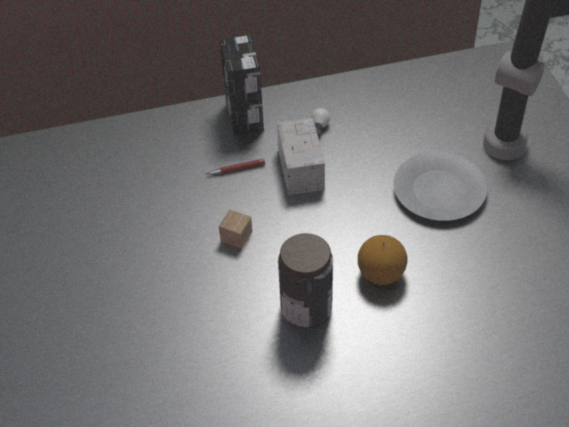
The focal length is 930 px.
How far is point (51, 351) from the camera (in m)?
1.497
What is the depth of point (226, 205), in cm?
168.8
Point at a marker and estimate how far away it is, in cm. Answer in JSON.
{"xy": [238, 166], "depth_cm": 173.3}
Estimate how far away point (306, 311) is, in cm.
147.2
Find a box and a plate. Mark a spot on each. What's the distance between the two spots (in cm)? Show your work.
Box: at (242, 85), depth ≈ 170.6 cm
Plate: at (440, 186), depth ≈ 169.7 cm
Offset across the image ≈ 40.8 cm
Depth offset = 170.6 − 169.7 = 0.9 cm
Straight-line distance = √(offset across the image² + depth offset²) = √(40.8² + 0.9²) = 40.8 cm
